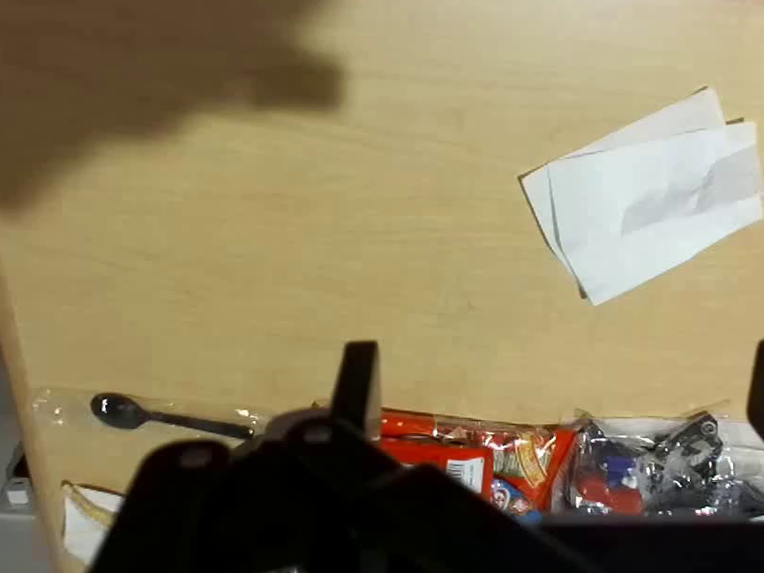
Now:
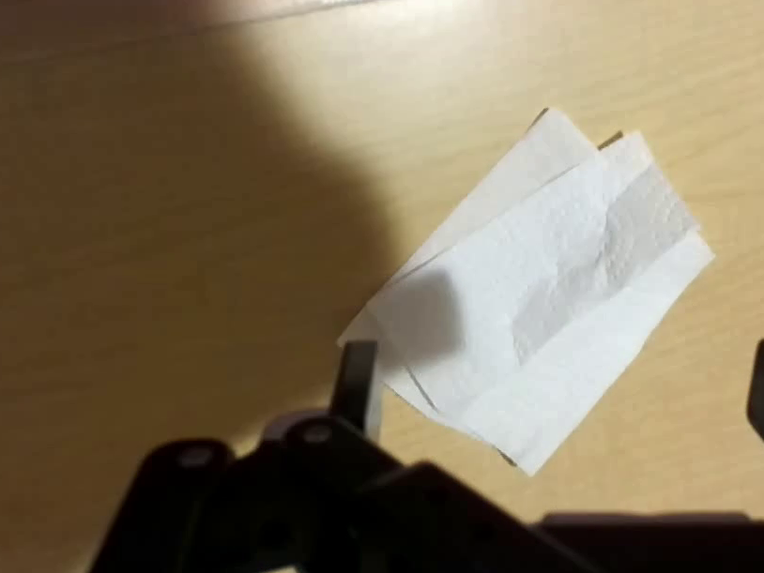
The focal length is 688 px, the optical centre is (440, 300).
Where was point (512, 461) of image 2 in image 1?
[584, 295]
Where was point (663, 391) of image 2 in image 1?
[692, 290]
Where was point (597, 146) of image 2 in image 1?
[725, 121]
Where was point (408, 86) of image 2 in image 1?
[633, 43]
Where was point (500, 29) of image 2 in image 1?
[702, 29]
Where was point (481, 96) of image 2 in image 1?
[672, 64]
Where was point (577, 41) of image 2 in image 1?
[743, 52]
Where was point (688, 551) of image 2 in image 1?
on the gripper
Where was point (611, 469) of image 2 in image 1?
[639, 326]
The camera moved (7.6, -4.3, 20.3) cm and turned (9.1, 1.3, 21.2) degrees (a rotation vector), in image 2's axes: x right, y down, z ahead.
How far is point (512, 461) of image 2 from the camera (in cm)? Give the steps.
Same point in image 1: (584, 295)
Lens distortion: small
With the camera's turn undone = (584, 295) rotated by (-9.1, -1.3, -21.2) degrees = (577, 353)
Parallax in y = 353 − 461 = -108 px
Pixels from centre = 353 − 300 = 53 px
Depth = (focal length × move down − pixels from centre × move ahead) / parallax = (688 × (-4.3) − 53 × 20.3) / (-108) = (-2958.4 − 1075.9) / (-108) = -4034.3 / (-108) = 37.4 cm
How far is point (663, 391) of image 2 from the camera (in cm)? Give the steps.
Same point in image 1: (692, 290)
Lens distortion: small
With the camera's turn undone = (692, 290) rotated by (-9.1, -1.3, -21.2) degrees = (674, 310)
Parallax in y = 310 − 391 = -81 px
Pixels from centre = 310 − 300 = 10 px
Depth = (focal length × move down − pixels from centre × move ahead) / parallax = (688 × (-4.3) − 10 × 20.3) / (-81) = (-2958.4 − 203) / (-81) = -3161.4 / (-81) = 39.0 cm
